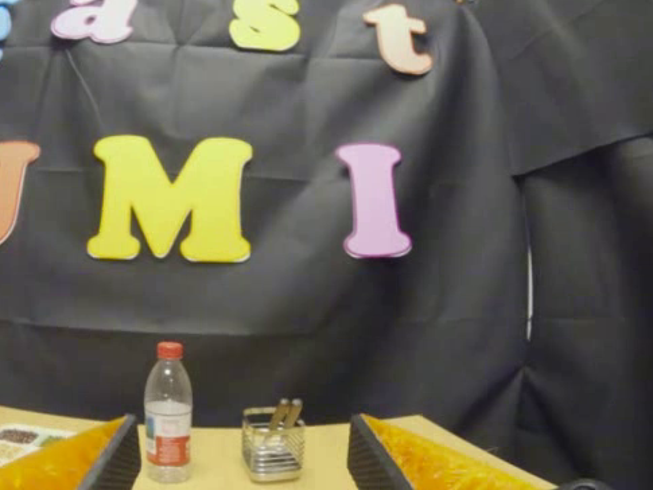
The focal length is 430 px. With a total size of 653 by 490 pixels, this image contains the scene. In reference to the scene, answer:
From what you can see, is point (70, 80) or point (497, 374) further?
point (497, 374)

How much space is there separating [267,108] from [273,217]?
0.32 m

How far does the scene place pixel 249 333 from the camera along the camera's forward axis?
0.92 metres

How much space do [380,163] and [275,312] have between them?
0.49 m

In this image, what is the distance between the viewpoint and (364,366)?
3.289 ft

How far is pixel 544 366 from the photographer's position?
99.5cm

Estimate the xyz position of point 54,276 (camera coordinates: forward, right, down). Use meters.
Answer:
(0.797, -0.577, 0.085)

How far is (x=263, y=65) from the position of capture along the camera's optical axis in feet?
3.35

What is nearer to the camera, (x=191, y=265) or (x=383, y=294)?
(x=191, y=265)

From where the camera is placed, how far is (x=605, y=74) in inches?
30.38

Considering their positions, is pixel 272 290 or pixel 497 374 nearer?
pixel 272 290

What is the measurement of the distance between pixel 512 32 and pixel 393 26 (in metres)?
0.37

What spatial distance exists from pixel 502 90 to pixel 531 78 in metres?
0.13

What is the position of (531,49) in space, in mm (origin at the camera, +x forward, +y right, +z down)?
(997, 599, -609)

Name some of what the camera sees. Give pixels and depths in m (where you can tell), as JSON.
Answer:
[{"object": "wire holder", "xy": [273, 447]}, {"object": "bottle", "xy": [167, 430], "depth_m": 0.484}]

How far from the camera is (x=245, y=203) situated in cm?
96.3

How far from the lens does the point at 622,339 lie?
2.520 ft

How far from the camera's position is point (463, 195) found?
109.5cm
